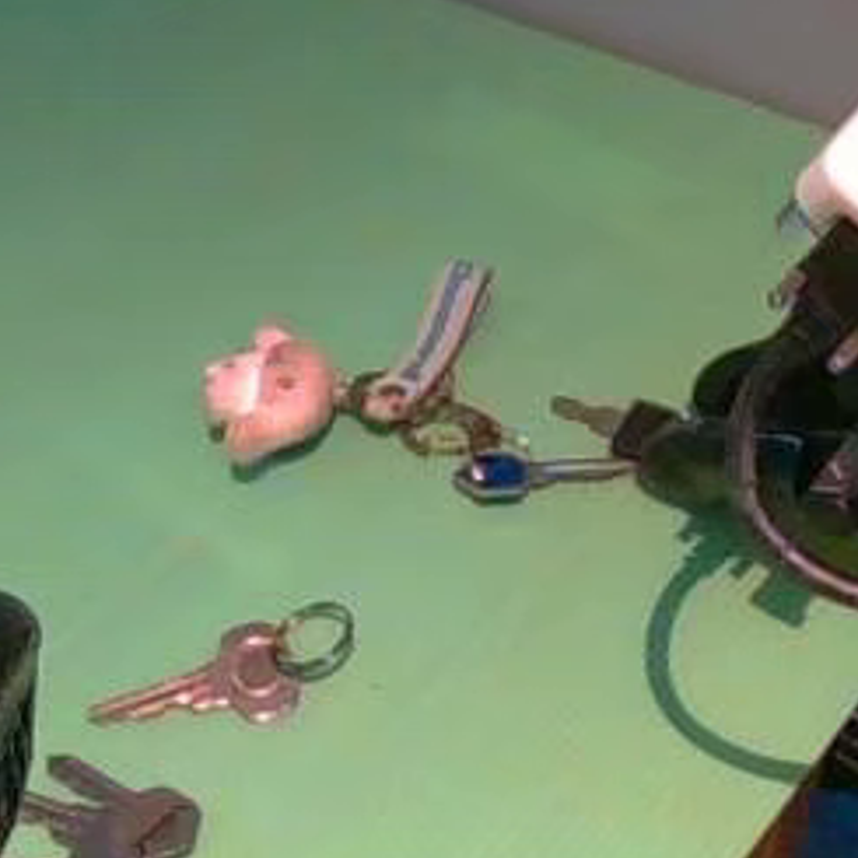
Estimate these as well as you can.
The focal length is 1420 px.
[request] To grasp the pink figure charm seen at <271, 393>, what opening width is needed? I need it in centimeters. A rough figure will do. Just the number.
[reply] 4
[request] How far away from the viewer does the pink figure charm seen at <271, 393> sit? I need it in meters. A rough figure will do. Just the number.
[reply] 0.40
